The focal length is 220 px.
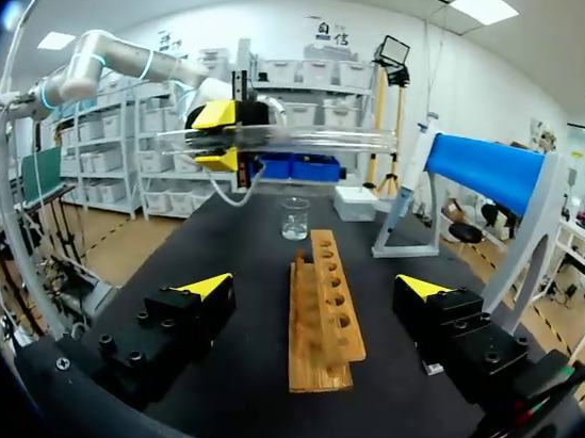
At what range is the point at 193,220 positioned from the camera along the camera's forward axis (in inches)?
23.25

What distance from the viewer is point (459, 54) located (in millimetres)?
1697

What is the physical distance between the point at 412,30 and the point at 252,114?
115.32 inches

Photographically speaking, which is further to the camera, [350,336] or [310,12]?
[310,12]

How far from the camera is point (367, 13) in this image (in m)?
1.645

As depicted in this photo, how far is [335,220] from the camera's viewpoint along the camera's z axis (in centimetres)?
62.6

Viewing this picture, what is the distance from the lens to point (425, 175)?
93.43 inches

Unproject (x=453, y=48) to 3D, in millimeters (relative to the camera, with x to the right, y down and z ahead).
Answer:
(2019, -2169, 1680)

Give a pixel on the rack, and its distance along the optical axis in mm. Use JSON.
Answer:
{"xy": [326, 308], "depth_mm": 212}

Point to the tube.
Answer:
(311, 140)

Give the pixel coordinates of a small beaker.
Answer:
[295,220]

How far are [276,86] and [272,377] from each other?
191.7cm

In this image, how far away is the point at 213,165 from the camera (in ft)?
0.664

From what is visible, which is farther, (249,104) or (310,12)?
(310,12)

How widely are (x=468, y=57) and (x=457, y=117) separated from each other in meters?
0.971

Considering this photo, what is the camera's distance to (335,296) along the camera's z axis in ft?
0.765

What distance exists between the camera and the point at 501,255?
1.601 metres

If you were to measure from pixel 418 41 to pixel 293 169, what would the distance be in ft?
7.294

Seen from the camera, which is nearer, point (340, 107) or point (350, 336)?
point (350, 336)

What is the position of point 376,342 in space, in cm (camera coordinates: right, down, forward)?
(10.6, 16.7, 25.1)
